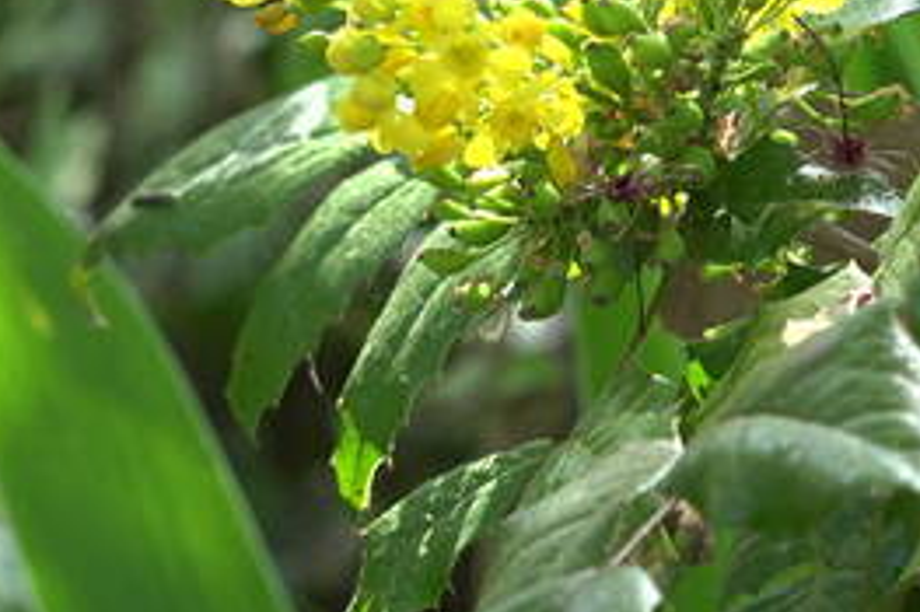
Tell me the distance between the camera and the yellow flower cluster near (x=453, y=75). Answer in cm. 47.3 cm
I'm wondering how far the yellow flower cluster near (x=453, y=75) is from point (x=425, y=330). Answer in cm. 4.6 cm
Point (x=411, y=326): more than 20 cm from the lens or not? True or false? True
